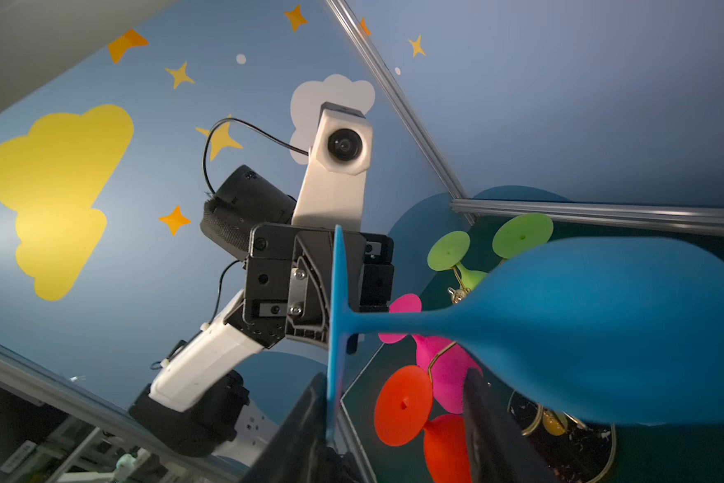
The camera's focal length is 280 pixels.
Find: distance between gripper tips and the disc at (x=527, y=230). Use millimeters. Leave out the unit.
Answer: 315
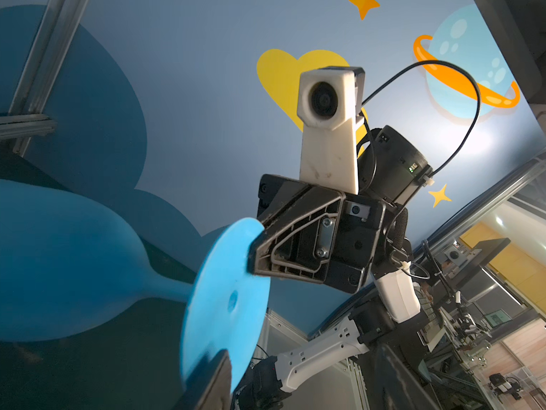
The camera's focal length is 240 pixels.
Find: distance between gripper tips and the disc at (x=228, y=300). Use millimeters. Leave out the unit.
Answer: 38
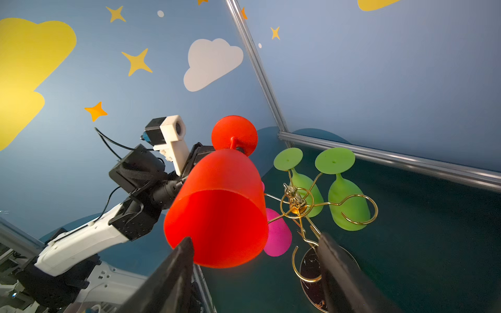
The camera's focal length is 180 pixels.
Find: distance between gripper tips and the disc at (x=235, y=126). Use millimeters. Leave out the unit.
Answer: 198
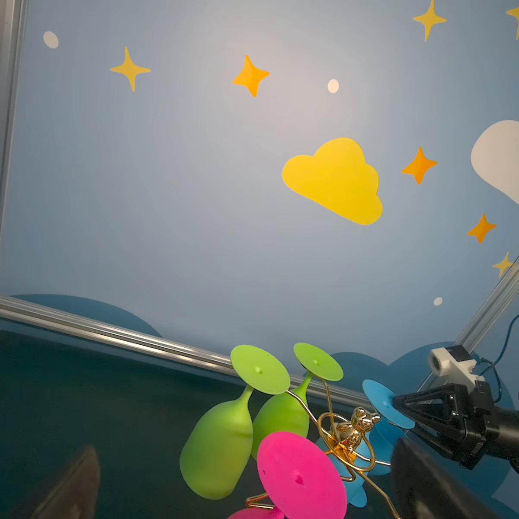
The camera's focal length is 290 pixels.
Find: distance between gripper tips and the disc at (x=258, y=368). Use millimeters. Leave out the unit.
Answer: 246
